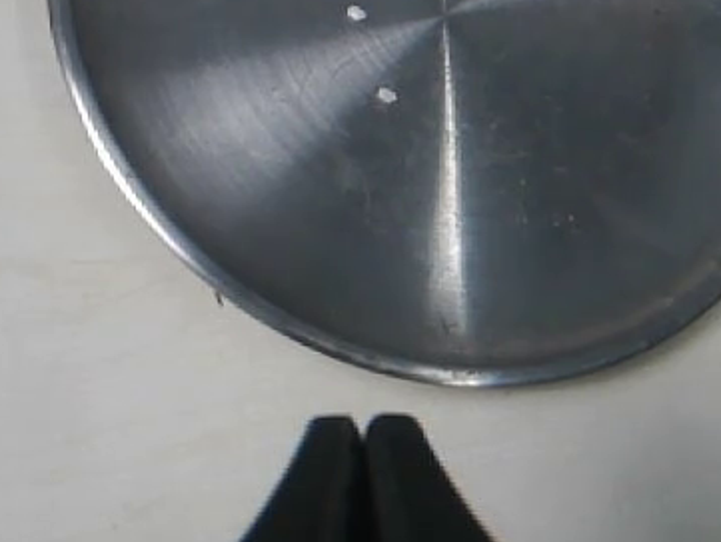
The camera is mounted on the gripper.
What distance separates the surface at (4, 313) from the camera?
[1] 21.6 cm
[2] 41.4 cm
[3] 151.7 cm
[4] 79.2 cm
[1] 21.6 cm
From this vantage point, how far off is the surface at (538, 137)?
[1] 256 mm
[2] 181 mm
[1] 256 mm
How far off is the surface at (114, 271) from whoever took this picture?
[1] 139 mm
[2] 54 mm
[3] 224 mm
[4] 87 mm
[3] 224 mm
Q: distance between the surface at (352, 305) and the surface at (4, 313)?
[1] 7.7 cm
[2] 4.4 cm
[1] 7.7 cm
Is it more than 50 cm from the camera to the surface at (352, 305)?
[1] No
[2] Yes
[1] No
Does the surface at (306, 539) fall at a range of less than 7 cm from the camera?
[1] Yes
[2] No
[2] No
